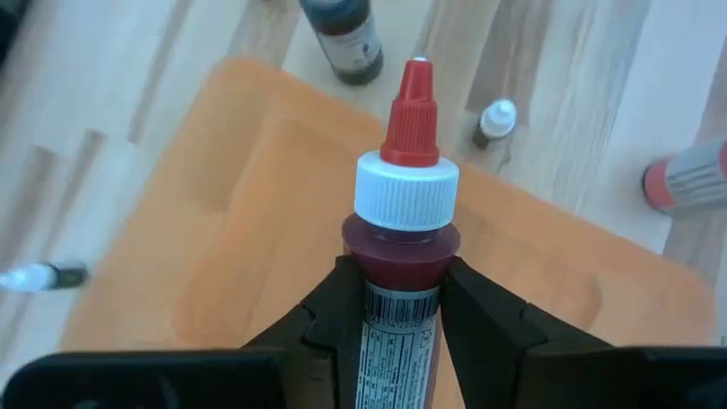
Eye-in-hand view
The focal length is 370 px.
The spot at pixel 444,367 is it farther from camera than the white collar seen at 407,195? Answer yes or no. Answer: Yes
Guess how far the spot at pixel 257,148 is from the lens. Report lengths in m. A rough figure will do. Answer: 0.26 m
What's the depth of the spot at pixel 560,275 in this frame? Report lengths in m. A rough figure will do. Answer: 0.21 m
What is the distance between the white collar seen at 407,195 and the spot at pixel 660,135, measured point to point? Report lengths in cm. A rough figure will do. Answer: 21 cm
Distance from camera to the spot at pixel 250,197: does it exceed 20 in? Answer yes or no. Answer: No
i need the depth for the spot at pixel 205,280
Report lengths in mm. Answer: 250 mm
